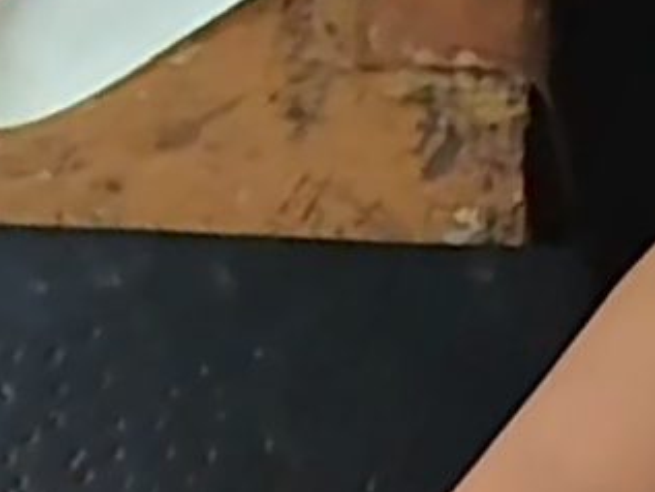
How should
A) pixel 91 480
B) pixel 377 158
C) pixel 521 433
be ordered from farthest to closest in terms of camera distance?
1. pixel 377 158
2. pixel 91 480
3. pixel 521 433

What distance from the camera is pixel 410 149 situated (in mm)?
498

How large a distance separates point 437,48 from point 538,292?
107 mm

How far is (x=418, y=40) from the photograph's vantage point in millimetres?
507

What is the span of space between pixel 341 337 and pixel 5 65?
0.159m

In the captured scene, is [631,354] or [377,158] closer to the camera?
[631,354]

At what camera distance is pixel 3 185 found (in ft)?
1.591

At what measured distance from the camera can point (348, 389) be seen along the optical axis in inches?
16.81

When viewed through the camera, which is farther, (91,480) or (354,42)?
(354,42)

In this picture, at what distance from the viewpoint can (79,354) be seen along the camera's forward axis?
17.08 inches

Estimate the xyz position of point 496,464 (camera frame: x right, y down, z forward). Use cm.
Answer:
(3.6, 4.6, 32.1)

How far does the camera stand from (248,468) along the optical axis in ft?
1.377

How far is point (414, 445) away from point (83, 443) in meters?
0.093

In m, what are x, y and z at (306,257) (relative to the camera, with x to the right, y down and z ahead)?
(-0.006, 0.003, 0.450)

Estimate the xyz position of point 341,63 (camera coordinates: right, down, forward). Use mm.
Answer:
(5, -62, 508)

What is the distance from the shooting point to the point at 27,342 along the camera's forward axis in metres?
0.436

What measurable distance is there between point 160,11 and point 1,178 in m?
0.086

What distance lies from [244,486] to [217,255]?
72 mm

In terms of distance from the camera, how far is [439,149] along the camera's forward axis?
49.6 centimetres

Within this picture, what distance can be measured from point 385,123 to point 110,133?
3.56 inches

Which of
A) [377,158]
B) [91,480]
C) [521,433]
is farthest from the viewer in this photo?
[377,158]

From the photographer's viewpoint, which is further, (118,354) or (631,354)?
(118,354)

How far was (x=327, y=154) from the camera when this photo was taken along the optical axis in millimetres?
492
